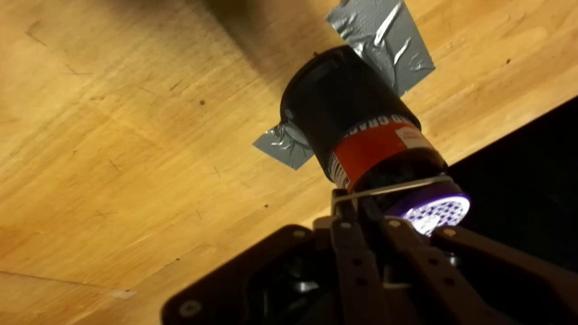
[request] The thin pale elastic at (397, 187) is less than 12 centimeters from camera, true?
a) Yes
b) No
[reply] b
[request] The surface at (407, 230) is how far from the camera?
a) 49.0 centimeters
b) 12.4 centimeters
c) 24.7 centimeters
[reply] b
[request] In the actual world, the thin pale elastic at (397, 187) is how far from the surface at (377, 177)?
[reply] 1.5 centimeters
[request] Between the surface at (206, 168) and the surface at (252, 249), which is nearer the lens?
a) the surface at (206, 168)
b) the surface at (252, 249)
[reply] b
